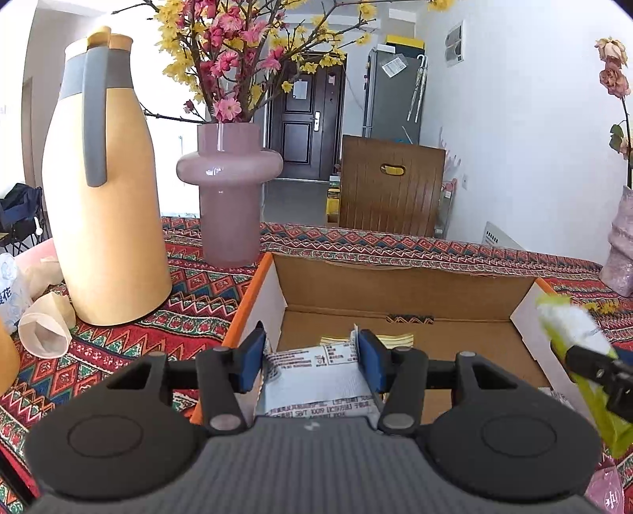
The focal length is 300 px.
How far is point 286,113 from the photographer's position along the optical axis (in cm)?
421.8

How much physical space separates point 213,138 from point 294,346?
0.271m

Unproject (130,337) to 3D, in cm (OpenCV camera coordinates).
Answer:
(-19.1, 7.8, 26.1)

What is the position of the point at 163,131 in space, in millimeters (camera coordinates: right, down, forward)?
(-1408, -1236, 2322)

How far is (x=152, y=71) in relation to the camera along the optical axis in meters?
1.982

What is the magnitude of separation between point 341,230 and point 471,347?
35.8cm

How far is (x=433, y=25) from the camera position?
1.951 m

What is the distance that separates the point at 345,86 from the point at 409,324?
4.612m

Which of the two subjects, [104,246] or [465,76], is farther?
[465,76]

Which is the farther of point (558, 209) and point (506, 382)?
point (558, 209)

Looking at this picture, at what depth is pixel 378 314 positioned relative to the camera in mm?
325

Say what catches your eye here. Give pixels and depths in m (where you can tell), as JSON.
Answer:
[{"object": "tan thermos jug", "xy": [103, 206], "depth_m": 0.220}, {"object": "yellowish wrapper", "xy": [391, 340]}, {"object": "white printed packet", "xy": [316, 378], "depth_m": 0.124}, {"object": "open cardboard box", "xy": [395, 293], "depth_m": 0.312}]

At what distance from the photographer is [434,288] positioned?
1.003 ft

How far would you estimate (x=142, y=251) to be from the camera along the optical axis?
0.272 meters

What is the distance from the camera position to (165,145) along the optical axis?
238.2 cm

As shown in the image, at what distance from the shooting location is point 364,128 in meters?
2.804

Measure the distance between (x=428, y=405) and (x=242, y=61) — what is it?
0.384 m

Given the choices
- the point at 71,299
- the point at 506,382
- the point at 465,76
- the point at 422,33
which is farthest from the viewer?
the point at 422,33
